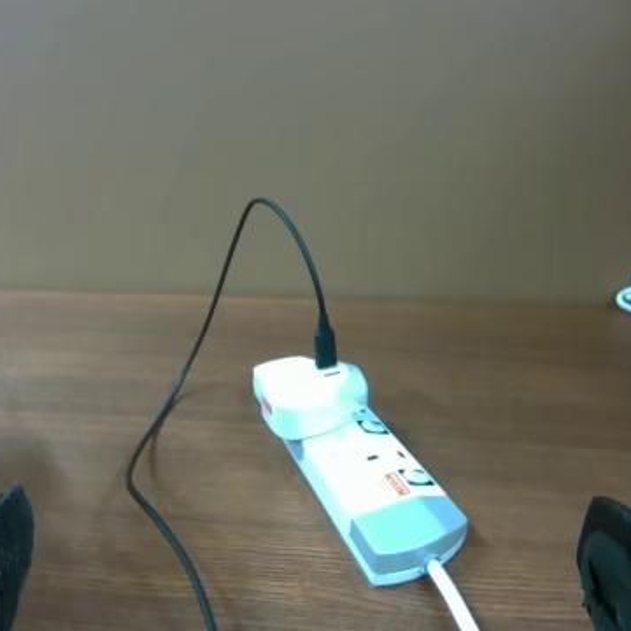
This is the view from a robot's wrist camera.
end effector lateral offset to the white adaptor at <395, 516>	1.9 in to the right
end effector approach distance the white adaptor at <395, 516>	6.6 in
